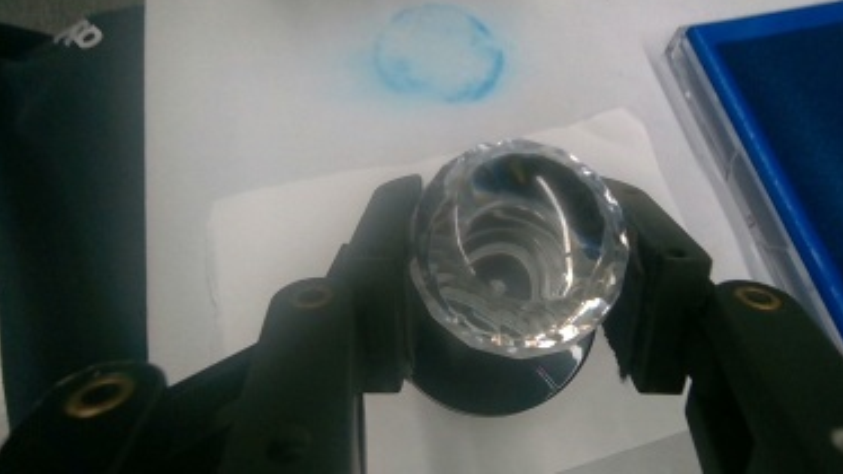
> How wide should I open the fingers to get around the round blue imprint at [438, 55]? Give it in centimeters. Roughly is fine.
Approximately 5 centimeters.
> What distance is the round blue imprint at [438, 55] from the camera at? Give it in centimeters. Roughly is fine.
18 centimeters from the camera.
